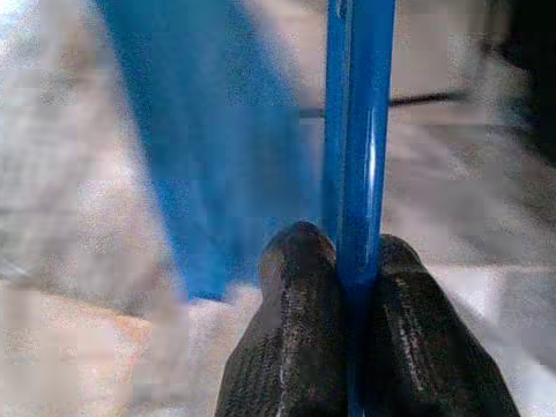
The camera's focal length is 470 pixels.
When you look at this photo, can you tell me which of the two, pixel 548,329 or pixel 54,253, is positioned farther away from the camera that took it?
pixel 54,253
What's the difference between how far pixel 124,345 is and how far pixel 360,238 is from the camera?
roughly 723 mm
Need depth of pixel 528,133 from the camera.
roughly 847 mm
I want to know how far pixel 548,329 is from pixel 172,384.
roughly 621 mm
